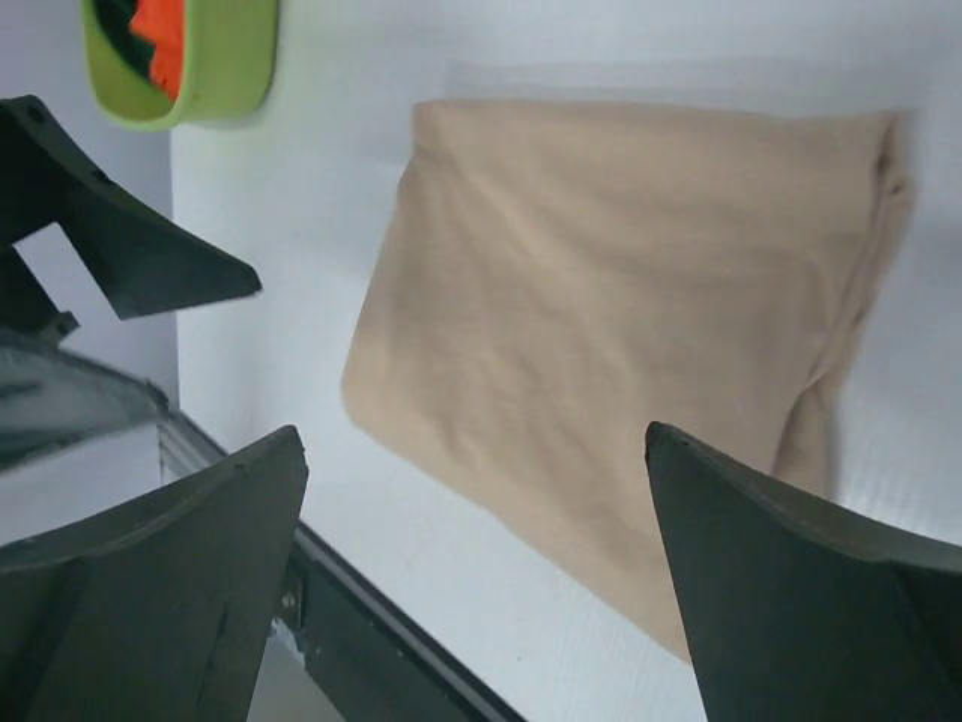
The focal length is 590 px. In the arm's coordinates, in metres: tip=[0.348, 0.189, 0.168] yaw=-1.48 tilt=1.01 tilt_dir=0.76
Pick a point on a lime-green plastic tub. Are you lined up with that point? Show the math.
Lime-green plastic tub: at (188, 59)
Spot straight below the gripper: (725, 368)
Error right in the image ≈ -0.362 m
Error up in the image ≈ 0.196 m
Image right, in the arm's axes = (cos(yaw), sin(yaw)) = (cos(-1.48), sin(-1.48)) = (0.091, -0.996)
Image up, in the arm's axes = (-sin(yaw), cos(yaw)) = (0.996, 0.091)
Move = error right × image right + error up × image up = -0.362 × (0.091, -0.996) + 0.196 × (0.996, 0.091) = (0.162, 0.378) m
Goal = tip + move = (0.348, 0.189) + (0.162, 0.378) = (0.510, 0.567) m
Length of the move = √(0.162² + 0.378²) = 0.411 m
Lined up (within 0.02 m)? 0.411 ≥ 0.02, so no
